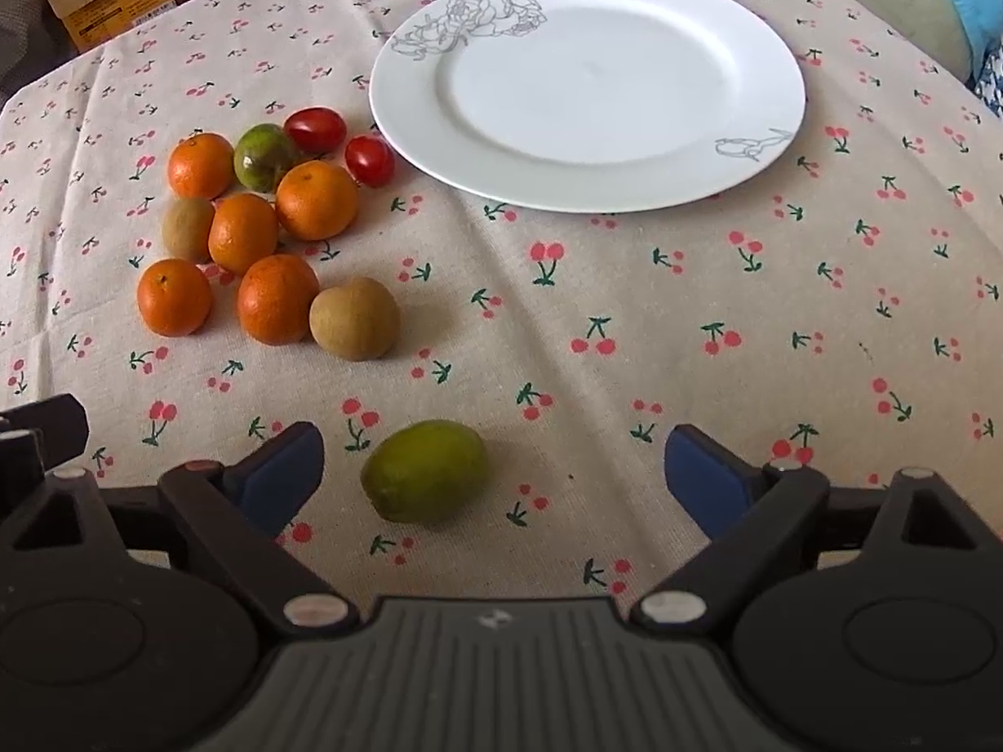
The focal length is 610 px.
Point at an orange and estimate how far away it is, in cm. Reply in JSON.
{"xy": [277, 294], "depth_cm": 18.7}
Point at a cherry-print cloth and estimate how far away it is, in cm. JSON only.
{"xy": [898, 297], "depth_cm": 19.5}
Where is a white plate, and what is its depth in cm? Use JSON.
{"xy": [590, 91], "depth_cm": 26.8}
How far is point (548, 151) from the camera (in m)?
0.24
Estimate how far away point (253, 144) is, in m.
0.24
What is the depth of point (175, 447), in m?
0.18
